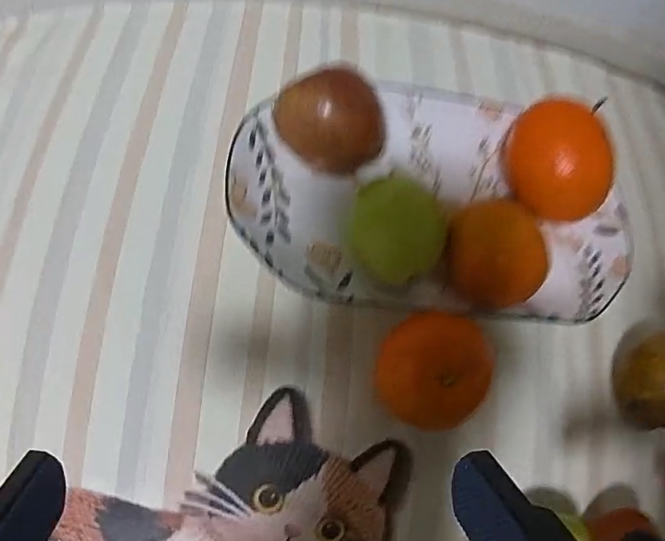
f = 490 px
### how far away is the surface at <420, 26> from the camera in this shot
38.8 cm

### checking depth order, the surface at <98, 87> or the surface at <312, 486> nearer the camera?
the surface at <312, 486>

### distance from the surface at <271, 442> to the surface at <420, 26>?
35.2 cm

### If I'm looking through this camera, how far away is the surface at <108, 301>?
27.1 cm

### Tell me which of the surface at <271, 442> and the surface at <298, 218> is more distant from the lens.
the surface at <298, 218>

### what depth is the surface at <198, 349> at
26.8 cm

